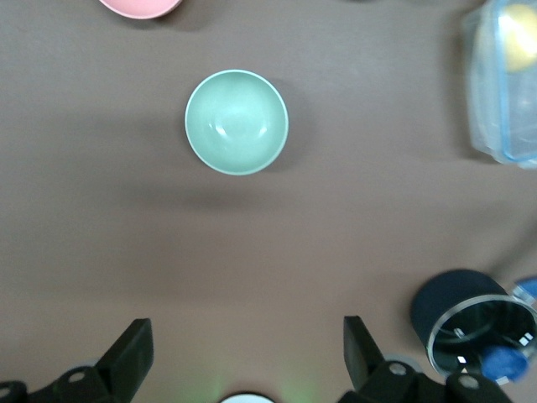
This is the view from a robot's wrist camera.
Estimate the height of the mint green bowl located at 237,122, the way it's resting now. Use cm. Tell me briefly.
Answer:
I'd say 4.5 cm.
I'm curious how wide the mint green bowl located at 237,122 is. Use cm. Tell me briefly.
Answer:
Approximately 13.4 cm.
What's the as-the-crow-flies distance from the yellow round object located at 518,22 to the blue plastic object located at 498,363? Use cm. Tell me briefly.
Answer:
About 44.8 cm apart.
